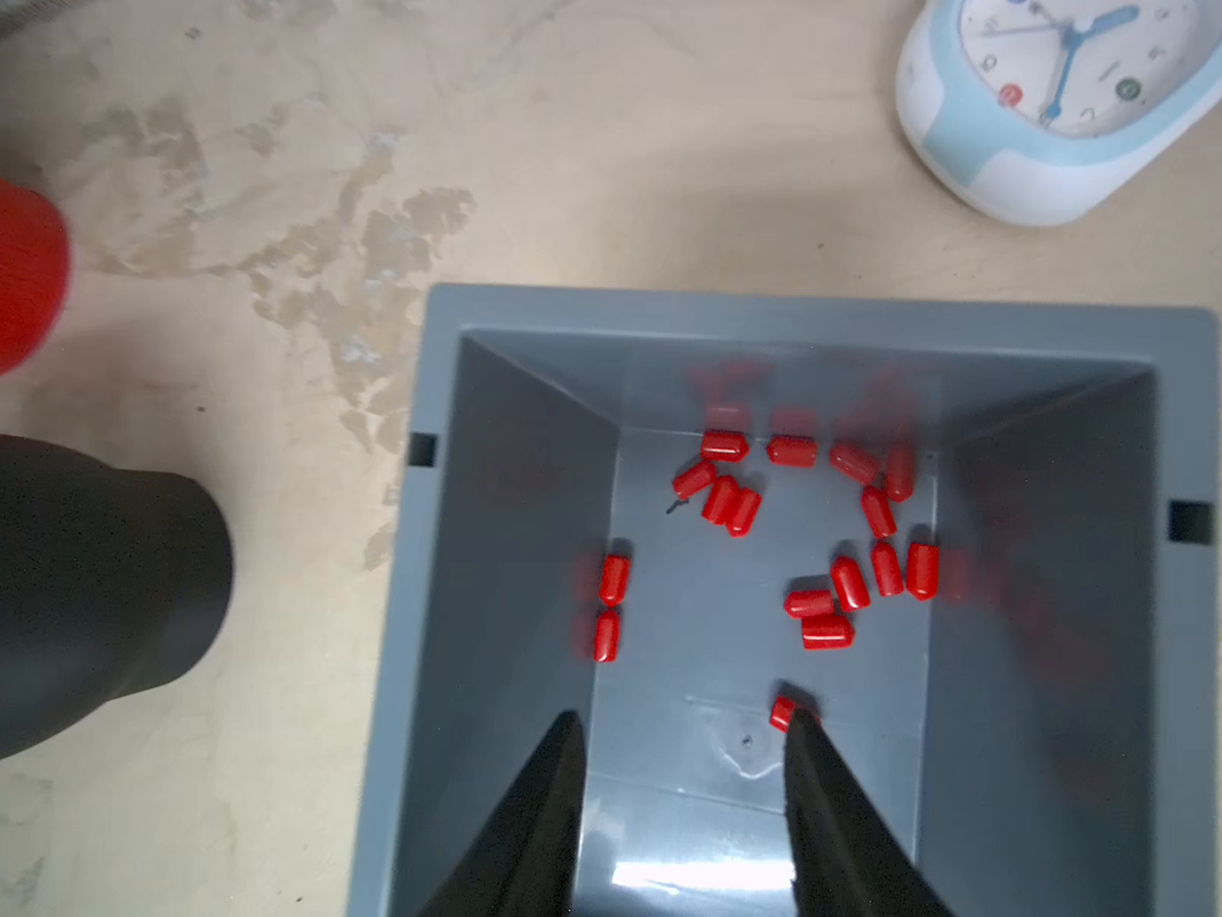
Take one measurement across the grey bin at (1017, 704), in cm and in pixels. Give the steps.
Physical size ~ 15.7 cm
Edges: (389, 601), (1215, 608)
Size in pixels = sqrt((1215 - 389)**2 + (608 - 601)**2) = 826 px
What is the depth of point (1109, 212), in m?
0.205
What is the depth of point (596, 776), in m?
0.214
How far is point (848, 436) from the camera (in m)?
0.191
